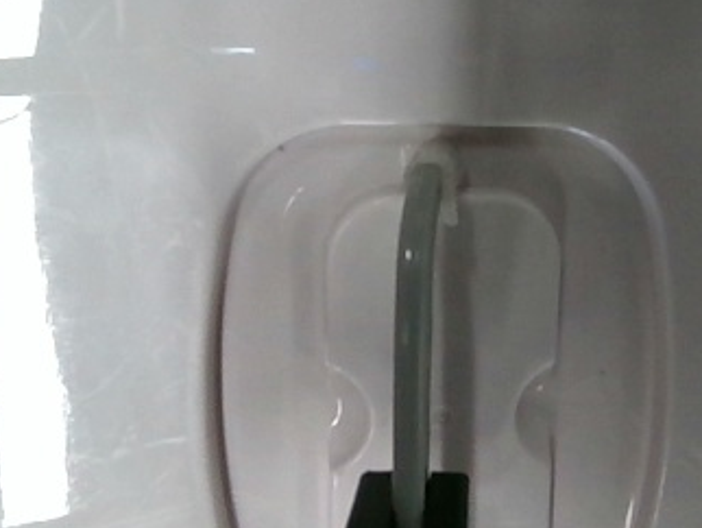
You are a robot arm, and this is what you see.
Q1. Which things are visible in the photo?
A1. A pale, glossy surface with a recessed panel, a grey-green bar or tube, and a black part at the bottom edge are visible.

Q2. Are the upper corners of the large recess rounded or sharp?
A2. They are rounded.

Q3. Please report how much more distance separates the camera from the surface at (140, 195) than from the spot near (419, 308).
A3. Approximately 3.1 cm.

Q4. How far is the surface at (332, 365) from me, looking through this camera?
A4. About 21.2 cm.

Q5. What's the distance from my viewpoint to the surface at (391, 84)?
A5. 20.1 cm.

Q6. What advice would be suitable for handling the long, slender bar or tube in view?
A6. Grasp it gently across its narrow width and avoid forcing it to bend.

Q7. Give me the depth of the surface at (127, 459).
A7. About 22.6 cm from the camera.

